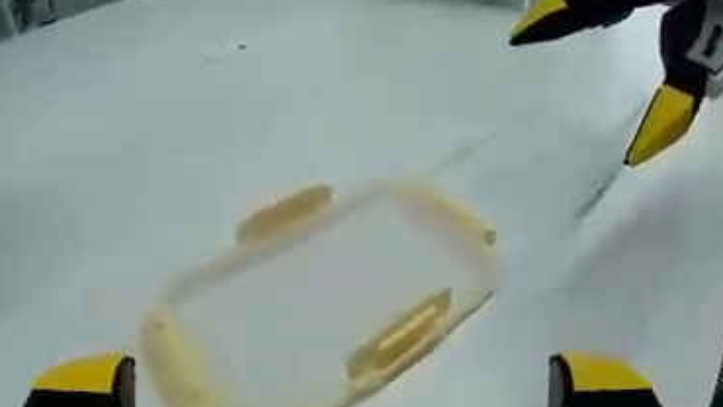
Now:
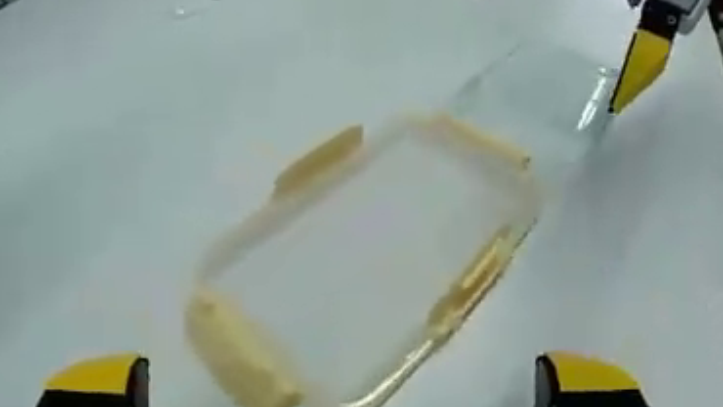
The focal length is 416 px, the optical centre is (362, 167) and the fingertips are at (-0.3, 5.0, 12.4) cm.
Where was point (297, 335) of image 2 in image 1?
[234, 365]
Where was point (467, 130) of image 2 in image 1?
[441, 200]
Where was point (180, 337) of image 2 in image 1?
[136, 348]
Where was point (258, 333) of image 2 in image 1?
[200, 357]
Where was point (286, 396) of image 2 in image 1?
out of view
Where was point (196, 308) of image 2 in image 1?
[150, 326]
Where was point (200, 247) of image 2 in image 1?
[168, 276]
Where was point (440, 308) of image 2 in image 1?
[359, 362]
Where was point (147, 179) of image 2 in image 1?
[142, 207]
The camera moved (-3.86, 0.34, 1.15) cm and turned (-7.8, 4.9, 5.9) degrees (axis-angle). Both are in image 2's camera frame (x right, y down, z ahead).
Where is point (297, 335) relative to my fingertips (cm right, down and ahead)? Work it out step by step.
In image 1: (234, 365)
Lens distortion: too large to triangulate
Estimated depth ~ 16.9 cm
Right of the camera ~ -2.8 cm
Down from the camera ~ 7.3 cm
From the fingertips = (right, down, depth) - fingertips = (-2.8, 7.3, 16.9) - (-0.3, 5.0, 12.4) = (-2.5, 2.3, 4.5) cm
Would closing now pinch that exact spot? no
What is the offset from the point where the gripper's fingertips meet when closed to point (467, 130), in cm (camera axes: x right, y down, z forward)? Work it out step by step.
In image 1: (441, 200)
Lens distortion: small
Corrected for the turn = (441, 200) rotated by (7.8, -4.9, -5.9) degrees = (405, 137)
Disparity in x = 405 - 467 = -62 px
Pixels from centre = 405 - 362 = 43 px
Depth = (focal length * move right - pixels from centre * move ahead) / disparity = (416 * (-3.86) - 43 * 1.15) / (-62) = (-1605.76 - 49.45) / (-62) = -1655.21 / (-62) = 26.7 cm
Right of the camera ~ 6.9 cm
Down from the camera ~ -2.5 cm
From the fingertips = (right, down, depth) - fingertips = (6.9, -2.5, 26.7) - (-0.3, 5.0, 12.4) = (7.2, -7.5, 14.3) cm
Would closing now pinch that exact spot? no
